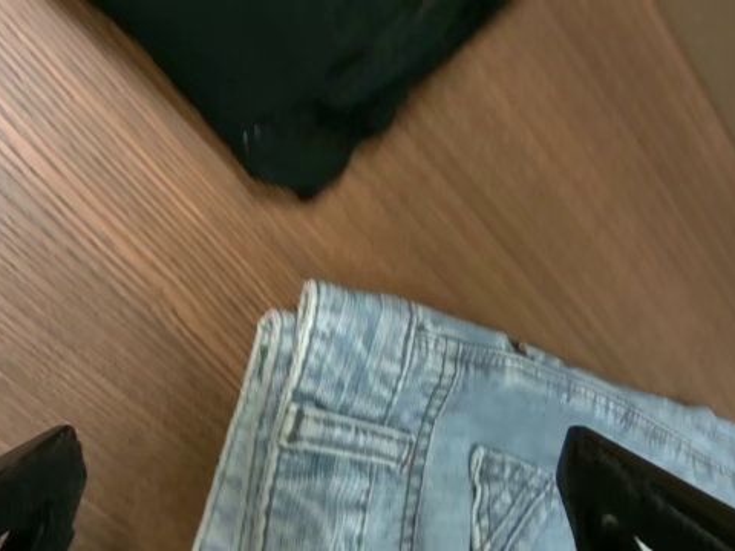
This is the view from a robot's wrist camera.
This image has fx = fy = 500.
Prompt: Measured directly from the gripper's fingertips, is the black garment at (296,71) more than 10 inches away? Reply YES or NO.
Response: NO.

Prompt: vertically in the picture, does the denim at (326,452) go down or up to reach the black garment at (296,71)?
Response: Up.

